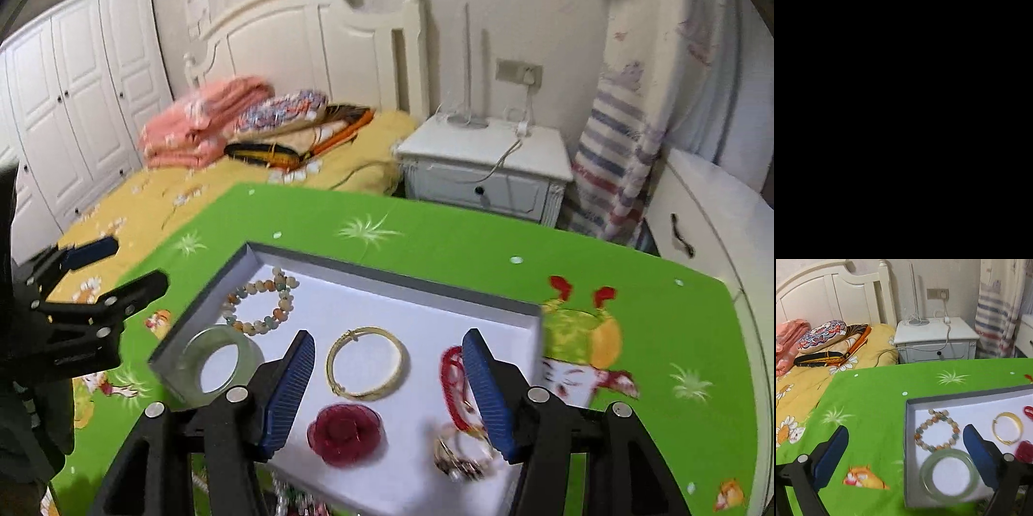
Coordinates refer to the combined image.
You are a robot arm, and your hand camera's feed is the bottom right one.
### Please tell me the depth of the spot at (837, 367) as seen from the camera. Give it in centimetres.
76.1 centimetres.

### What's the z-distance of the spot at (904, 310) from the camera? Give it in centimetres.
109.8 centimetres.

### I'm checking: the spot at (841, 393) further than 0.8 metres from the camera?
No.

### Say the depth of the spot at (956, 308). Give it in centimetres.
105.5 centimetres.

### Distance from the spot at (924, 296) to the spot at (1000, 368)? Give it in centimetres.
95.5 centimetres.

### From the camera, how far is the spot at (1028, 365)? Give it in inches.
12.7 inches.

